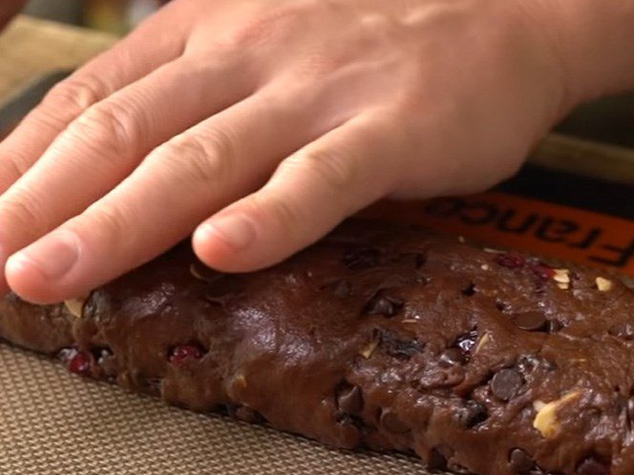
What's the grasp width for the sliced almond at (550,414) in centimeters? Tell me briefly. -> For the sliced almond at (550,414), the width is 0.7 cm.
